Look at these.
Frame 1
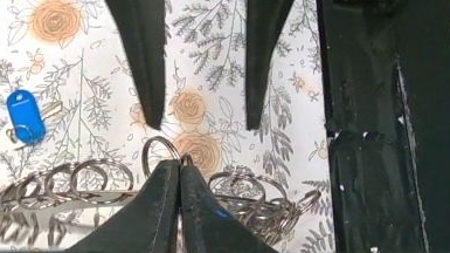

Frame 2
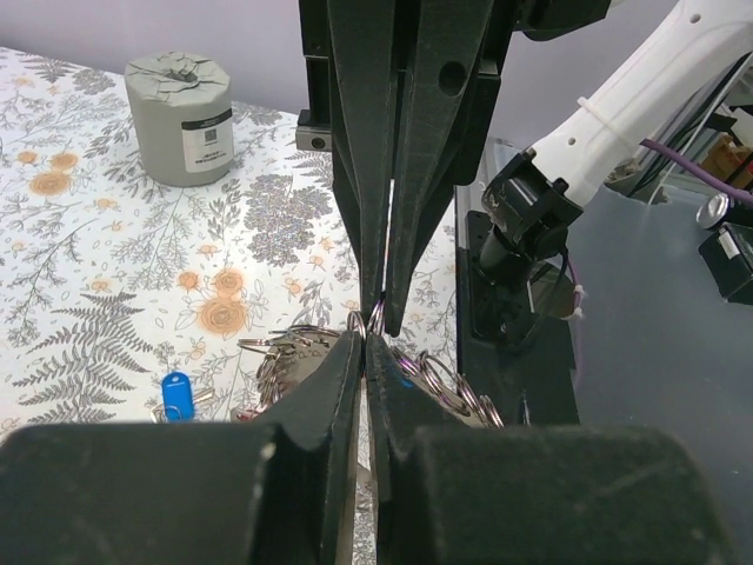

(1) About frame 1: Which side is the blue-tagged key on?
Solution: Left
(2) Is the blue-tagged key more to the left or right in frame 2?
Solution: Left
